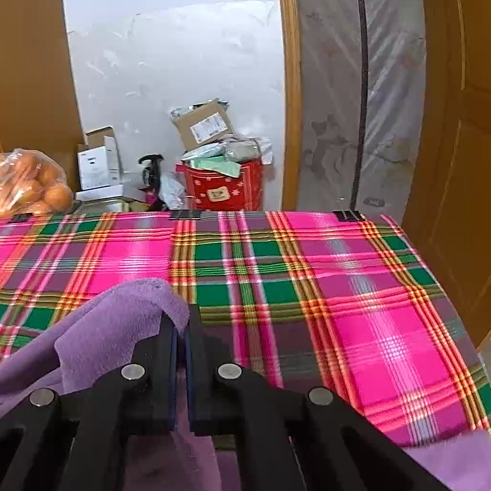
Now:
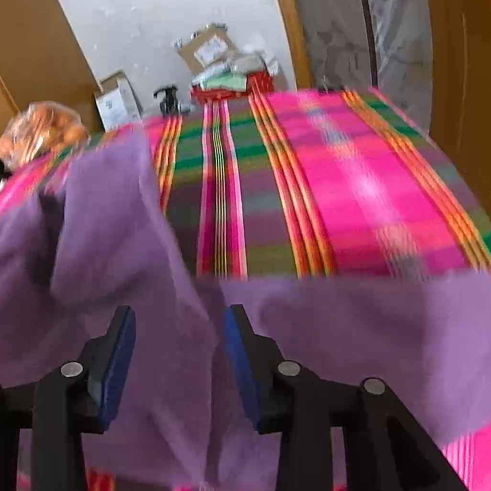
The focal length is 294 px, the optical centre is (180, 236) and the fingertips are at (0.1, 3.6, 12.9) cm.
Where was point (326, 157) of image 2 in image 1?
[354, 307]
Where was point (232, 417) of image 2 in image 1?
out of view
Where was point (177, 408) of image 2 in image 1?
out of view
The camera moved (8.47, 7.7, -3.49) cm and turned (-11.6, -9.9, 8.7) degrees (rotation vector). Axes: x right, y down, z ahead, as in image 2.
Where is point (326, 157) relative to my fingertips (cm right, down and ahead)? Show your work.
In image 1: (354, 307)
Lens distortion: too large to triangulate
Depth ~ 27.7 cm
Right of the camera ~ 15.5 cm
Down from the camera ~ -8.4 cm
From the fingertips = (right, down, depth) - fingertips = (15.5, -8.4, 27.7) - (0.1, 3.6, 12.9) = (15.4, -12.0, 14.8) cm
Between the fingers? no
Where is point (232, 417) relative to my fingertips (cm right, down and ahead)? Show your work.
In image 1: out of view, so can't triangulate
Depth ~ 13.5 cm
Right of the camera ~ 2.8 cm
Down from the camera ~ 9.8 cm
From the fingertips = (right, down, depth) - fingertips = (2.8, 9.8, 13.5) - (0.1, 3.6, 12.9) = (2.7, 6.2, 0.6) cm
Between the fingers? no
